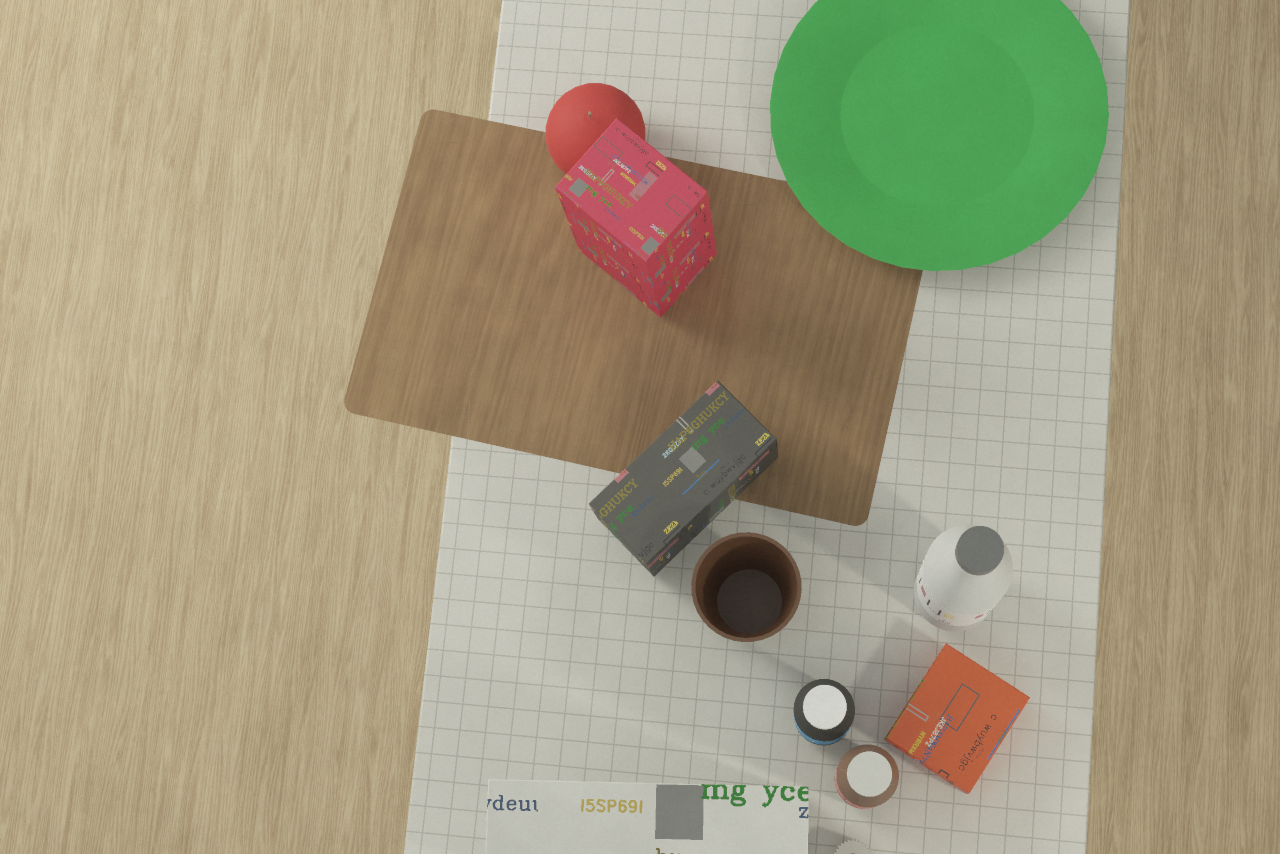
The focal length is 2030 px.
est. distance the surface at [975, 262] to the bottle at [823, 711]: 0.38 meters.
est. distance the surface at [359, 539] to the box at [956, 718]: 0.89 meters.
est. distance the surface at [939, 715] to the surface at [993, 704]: 0.04 meters.
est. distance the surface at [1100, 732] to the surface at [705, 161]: 0.82 meters.
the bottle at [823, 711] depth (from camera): 1.40 meters.
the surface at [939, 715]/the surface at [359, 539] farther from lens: The surface at [359, 539].
